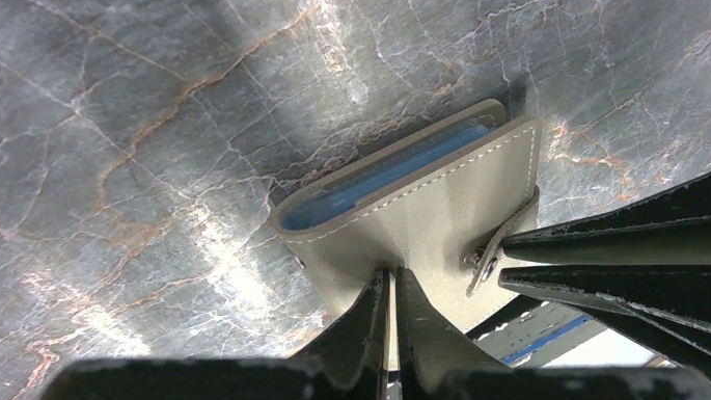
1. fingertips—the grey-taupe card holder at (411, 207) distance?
33 mm
